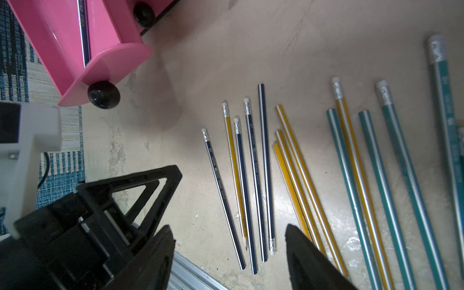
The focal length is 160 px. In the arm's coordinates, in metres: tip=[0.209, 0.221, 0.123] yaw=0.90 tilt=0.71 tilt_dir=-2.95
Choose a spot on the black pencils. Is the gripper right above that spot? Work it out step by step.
Black pencils: pixel (256, 176)
Spot straight below the gripper: (282, 188)
Error right in the image ≈ -0.030 m
Error up in the image ≈ 0.011 m
Image right, in the arm's axes = (cos(yaw), sin(yaw)) = (cos(0.90), sin(0.90)) = (0.622, 0.783)
Image up, in the arm's axes = (-sin(yaw), cos(yaw)) = (-0.783, 0.622)
Move = error right × image right + error up × image up = -0.030 × (0.622, 0.783) + 0.011 × (-0.783, 0.622) = (-0.027, -0.017) m
Target = tip + move = (0.209, 0.221) + (-0.027, -0.017) = (0.182, 0.204) m
Length of the move = √((-0.027)² + (-0.017)²) = 0.032 m
Lined up (within 0.02 m)? 0.032 ≥ 0.02, so no
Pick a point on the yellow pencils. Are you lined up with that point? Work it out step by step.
Yellow pencils: pixel (293, 170)
Spot straight below the gripper: (282, 188)
Error right in the image ≈ 0.013 m
Error up in the image ≈ 0.022 m
Image right, in the arm's axes = (cos(yaw), sin(yaw)) = (cos(0.90), sin(0.90)) = (0.622, 0.783)
Image up, in the arm's axes = (-sin(yaw), cos(yaw)) = (-0.783, 0.622)
Move = error right × image right + error up × image up = 0.013 × (0.622, 0.783) + 0.022 × (-0.783, 0.622) = (-0.009, 0.024) m
Target = tip + move = (0.209, 0.221) + (-0.009, 0.024) = (0.200, 0.245) m
Length of the move = √((-0.009)² + 0.024²) = 0.026 m
Lined up (within 0.02 m)? 0.026 ≥ 0.02, so no
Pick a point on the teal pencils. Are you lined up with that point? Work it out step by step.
Teal pencils: pixel (379, 175)
Spot straight below the gripper: (282, 188)
Error right in the image ≈ 0.082 m
Error up in the image ≈ 0.025 m
Image right, in the arm's axes = (cos(yaw), sin(yaw)) = (cos(0.90), sin(0.90)) = (0.622, 0.783)
Image up, in the arm's axes = (-sin(yaw), cos(yaw)) = (-0.783, 0.622)
Move = error right × image right + error up × image up = 0.082 × (0.622, 0.783) + 0.025 × (-0.783, 0.622) = (0.031, 0.080) m
Target = tip + move = (0.209, 0.221) + (0.031, 0.080) = (0.240, 0.301) m
Length of the move = √(0.031² + 0.080²) = 0.086 m
Lined up (within 0.02 m)? 0.086 ≥ 0.02, so no
